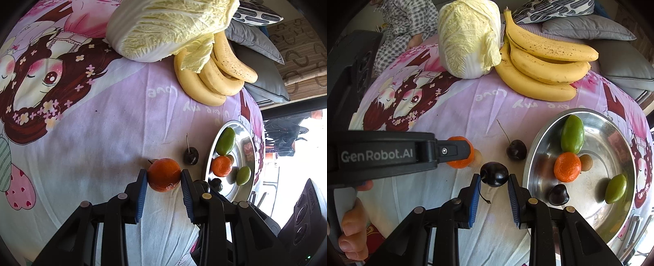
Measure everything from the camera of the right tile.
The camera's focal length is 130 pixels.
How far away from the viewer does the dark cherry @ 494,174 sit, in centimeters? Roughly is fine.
11

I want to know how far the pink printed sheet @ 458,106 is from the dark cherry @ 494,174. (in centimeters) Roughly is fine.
15

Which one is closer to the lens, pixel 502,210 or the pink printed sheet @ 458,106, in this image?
pixel 502,210

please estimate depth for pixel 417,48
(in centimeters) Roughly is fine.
35

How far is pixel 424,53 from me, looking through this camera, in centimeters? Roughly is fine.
31

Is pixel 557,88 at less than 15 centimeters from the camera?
no

